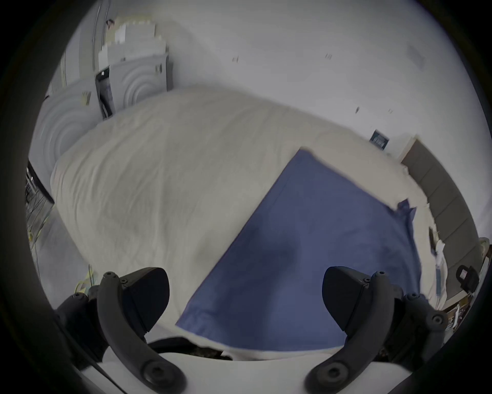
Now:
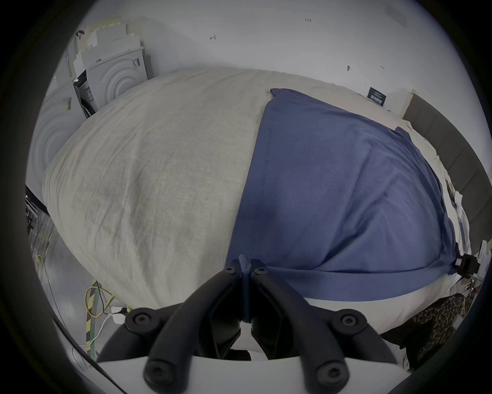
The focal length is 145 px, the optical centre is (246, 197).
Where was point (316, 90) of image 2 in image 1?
[321, 140]
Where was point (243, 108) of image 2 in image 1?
[253, 168]
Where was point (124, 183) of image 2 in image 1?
[152, 226]
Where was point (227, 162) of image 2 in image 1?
[234, 228]
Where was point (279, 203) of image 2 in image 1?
[265, 265]
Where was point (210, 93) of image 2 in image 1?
[226, 138]
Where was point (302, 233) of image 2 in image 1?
[276, 286]
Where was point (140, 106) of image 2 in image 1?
[159, 132]
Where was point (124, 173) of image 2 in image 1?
[151, 216]
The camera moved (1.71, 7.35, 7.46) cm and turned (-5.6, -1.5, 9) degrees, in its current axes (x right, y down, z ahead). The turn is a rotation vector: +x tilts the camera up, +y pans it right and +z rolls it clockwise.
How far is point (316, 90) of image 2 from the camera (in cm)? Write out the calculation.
In image 1: (321, 140)
Lens distortion: too large to triangulate
Depth ≈ 41.6 cm
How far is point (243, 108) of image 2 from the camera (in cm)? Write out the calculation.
In image 1: (253, 168)
Lens distortion: too large to triangulate
Depth ≈ 25.9 cm
